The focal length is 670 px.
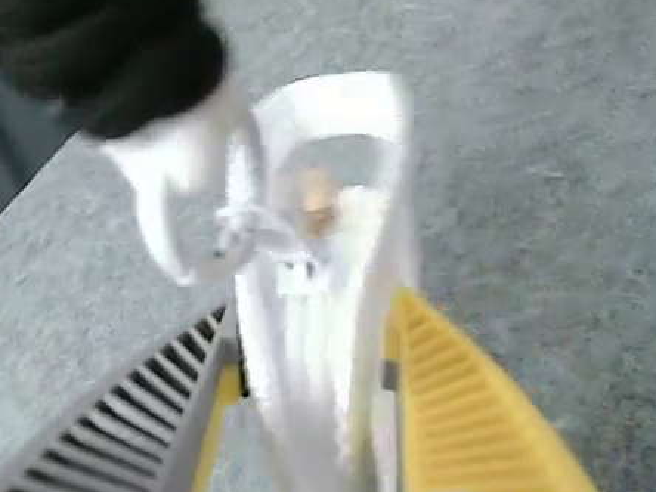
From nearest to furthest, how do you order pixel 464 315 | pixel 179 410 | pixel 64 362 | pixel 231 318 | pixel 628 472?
pixel 179 410
pixel 231 318
pixel 628 472
pixel 464 315
pixel 64 362

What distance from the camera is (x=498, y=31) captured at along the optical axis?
40.1 centimetres

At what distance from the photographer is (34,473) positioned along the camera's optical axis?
0.274 ft

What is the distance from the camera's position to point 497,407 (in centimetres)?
10.3

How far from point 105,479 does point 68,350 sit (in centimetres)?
35.9

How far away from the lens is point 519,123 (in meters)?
0.367

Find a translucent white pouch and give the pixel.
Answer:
[316, 303]

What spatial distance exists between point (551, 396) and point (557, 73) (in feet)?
0.579

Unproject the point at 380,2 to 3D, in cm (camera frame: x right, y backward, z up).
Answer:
(3.6, -45.1, 16.5)

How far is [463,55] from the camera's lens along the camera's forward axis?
15.85 inches

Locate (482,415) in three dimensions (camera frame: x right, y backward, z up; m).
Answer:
(0.022, -0.101, -0.025)

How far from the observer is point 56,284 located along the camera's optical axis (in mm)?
446

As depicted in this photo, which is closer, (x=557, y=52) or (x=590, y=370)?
(x=590, y=370)

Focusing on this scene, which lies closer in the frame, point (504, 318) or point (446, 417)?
point (446, 417)

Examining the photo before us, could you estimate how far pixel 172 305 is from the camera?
0.401 m

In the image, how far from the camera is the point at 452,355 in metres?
0.116

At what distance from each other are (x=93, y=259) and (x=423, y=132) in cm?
23.3
